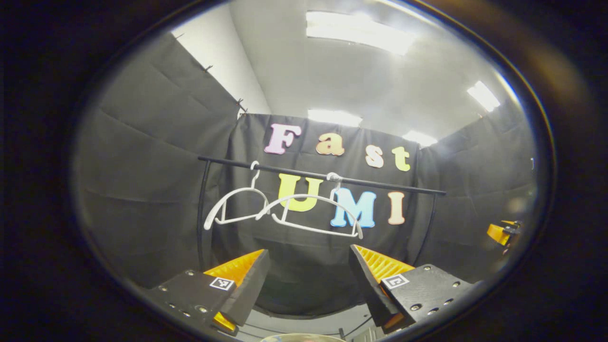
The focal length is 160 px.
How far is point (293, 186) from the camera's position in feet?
3.66

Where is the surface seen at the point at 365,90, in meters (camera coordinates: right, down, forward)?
(1.010, -1.557, 1.957)

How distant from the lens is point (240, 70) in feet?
4.59

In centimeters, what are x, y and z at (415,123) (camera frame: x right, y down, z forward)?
(226.3, -116.4, 228.5)

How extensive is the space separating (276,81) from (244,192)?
2200 mm

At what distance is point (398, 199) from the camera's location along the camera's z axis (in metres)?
0.98

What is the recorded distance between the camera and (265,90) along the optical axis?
2349 millimetres

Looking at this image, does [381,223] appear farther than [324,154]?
No

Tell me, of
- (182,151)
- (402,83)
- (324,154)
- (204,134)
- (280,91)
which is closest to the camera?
(182,151)

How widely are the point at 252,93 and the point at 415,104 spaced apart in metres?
2.71

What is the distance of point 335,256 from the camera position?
87.1 cm

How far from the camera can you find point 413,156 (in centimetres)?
108.8

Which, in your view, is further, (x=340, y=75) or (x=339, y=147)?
(x=340, y=75)

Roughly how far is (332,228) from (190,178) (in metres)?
1.05

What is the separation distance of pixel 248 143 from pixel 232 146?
144 mm

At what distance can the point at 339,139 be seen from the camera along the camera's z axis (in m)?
1.25

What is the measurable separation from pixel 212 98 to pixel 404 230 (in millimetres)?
1956

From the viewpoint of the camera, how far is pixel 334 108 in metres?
2.68

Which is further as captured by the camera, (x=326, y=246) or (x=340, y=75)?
(x=340, y=75)

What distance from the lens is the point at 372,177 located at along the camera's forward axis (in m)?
1.05

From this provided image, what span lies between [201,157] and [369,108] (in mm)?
2820

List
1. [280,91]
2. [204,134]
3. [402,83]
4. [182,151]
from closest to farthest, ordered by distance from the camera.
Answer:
[182,151]
[204,134]
[402,83]
[280,91]

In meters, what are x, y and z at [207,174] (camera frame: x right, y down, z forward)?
(-0.365, 0.000, 0.498)
